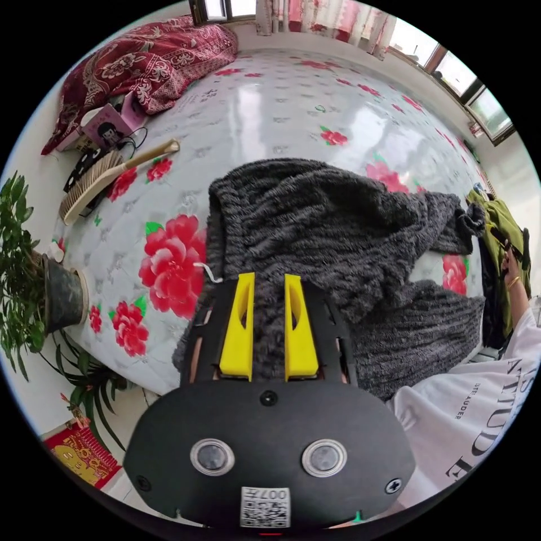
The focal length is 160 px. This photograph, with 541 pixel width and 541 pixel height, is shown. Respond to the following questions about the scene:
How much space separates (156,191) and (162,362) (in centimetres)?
39.0

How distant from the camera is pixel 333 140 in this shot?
319 mm

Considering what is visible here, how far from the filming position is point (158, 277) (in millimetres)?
275

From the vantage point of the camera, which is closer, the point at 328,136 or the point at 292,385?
the point at 292,385

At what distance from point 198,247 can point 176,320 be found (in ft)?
0.496

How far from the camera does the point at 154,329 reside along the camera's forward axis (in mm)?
266

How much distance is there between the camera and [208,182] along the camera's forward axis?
295 millimetres

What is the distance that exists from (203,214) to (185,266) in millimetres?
109

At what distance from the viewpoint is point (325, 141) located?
317mm

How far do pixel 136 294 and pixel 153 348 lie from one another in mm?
124

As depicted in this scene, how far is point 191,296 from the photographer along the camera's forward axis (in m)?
0.273

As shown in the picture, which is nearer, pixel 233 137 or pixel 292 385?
pixel 292 385

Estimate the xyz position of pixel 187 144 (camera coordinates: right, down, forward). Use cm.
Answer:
(-23.2, -35.1, 30.5)

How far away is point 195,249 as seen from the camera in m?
0.280

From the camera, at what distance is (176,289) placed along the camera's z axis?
0.899ft

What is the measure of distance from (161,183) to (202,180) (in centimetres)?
11.9

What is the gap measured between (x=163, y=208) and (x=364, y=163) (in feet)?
1.655

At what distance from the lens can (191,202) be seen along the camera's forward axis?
28.8 centimetres

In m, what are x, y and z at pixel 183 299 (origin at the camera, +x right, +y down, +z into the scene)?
(-0.172, 0.048, 0.273)

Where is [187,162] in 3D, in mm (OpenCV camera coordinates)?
(-212, -275, 299)
